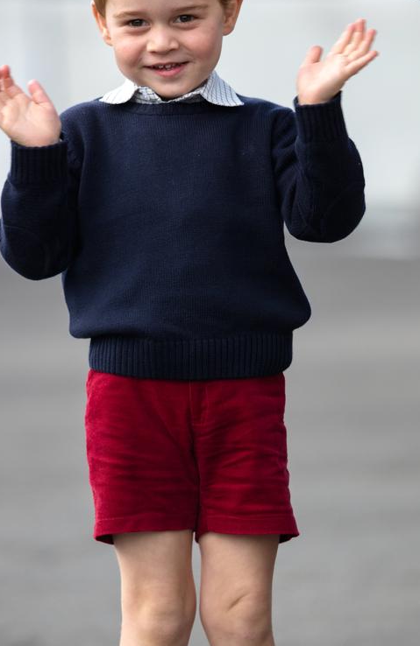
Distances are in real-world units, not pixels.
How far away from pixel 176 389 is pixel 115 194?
343 mm

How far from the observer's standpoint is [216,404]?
5.79m

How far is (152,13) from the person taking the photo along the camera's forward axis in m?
5.67

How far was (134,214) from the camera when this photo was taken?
18.9ft

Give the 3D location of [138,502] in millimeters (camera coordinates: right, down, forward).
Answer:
(-120, 300, 5800)

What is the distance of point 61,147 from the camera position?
18.7ft

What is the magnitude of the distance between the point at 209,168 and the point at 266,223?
14cm

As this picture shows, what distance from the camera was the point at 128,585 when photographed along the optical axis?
5.91 m

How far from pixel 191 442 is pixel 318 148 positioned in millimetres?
646

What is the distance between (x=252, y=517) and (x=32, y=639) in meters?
2.82

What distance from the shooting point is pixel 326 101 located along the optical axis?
549cm

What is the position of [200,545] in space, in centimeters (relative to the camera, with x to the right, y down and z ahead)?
(-2, 38, 593)

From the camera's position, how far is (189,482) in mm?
5863

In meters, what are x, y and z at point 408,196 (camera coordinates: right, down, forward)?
(1.76, -1.13, 30.86)

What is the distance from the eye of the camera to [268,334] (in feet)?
19.1

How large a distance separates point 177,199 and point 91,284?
0.27m

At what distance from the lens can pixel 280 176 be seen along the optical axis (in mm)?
5759

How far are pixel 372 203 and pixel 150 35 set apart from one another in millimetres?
25570
